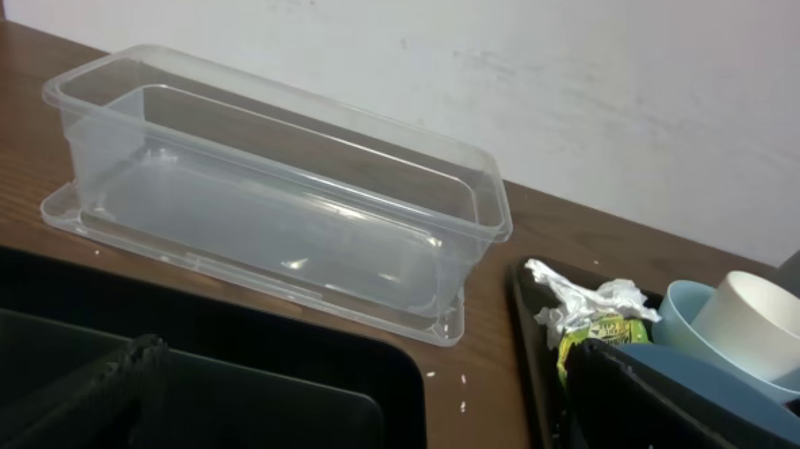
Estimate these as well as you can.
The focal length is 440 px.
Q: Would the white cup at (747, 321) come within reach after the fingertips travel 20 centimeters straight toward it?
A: nope
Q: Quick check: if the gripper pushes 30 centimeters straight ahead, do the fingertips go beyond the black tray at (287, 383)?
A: yep
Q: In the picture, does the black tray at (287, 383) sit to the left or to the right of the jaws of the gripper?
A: left
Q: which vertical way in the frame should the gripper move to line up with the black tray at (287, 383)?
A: down
